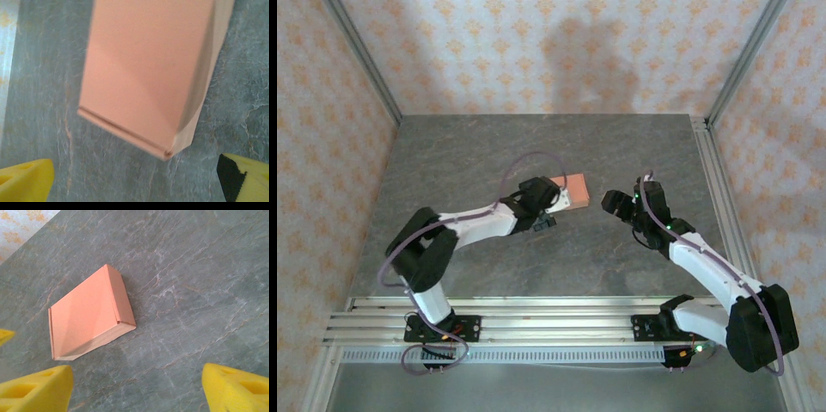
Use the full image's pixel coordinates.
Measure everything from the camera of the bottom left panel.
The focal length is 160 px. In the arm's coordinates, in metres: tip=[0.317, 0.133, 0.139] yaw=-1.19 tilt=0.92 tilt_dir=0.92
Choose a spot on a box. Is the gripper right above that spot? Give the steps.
Box: at (88, 319)
Going straight down, the gripper lands at: (195, 365)
Offset right in the picture ~ -0.138 m
Offset up in the picture ~ 0.065 m
Picture right, in the arm's axes = (cos(yaw), sin(yaw)) = (cos(-1.19), sin(-1.19)) = (0.372, -0.928)
Picture up, in the arm's axes = (-sin(yaw), cos(yaw)) = (0.928, 0.372)
Move = offset right * picture right + offset up * picture up = -0.138 * (0.372, -0.928) + 0.065 * (0.928, 0.372) = (0.009, 0.152) m
Goal = tip + move = (0.317, 0.133) + (0.009, 0.152) = (0.326, 0.285) m
Distance to move = sqrt(0.009**2 + 0.152**2) = 0.152 m
Lined up (within 0.02 m)? 0.152 >= 0.02, so no
